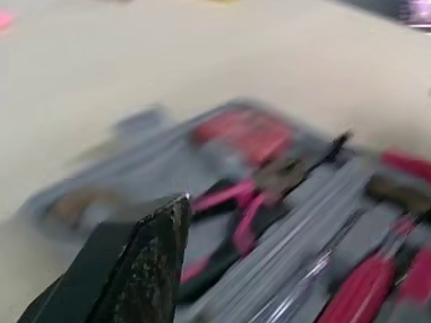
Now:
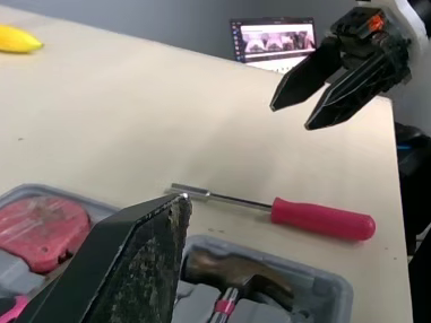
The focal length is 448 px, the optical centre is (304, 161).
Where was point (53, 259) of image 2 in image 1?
[261, 159]
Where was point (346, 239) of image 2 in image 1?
out of view
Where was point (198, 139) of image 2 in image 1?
[376, 89]
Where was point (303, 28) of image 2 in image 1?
out of view
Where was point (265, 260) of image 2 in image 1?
out of view
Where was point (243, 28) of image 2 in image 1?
out of view
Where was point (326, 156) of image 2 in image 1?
out of view
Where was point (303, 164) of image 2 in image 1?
out of view
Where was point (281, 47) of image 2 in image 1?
out of view
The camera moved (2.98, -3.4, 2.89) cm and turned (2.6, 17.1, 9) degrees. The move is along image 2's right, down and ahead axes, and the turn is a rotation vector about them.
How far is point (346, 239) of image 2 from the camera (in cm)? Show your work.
Same point in image 1: out of view, so can't triangulate
Estimated depth: about 36.4 cm
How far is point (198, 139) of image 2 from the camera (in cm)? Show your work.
Same point in image 1: (376, 89)
Lens distortion: small
Corrected for the turn = (376, 89) rotated by (-2.6, -17.1, -9) degrees = (231, 110)
Disparity in x = 231 - 198 = 33 px
Pixels from centre = 231 - 304 = -73 px
Depth = (focal length * move right - pixels from centre * move ahead) / disparity = (448 * 2.98 - (-73) * 2.89) / 33 = (1335.04 - (-210.97)) / 33 = 1546.01 / 33 = 46.8 cm
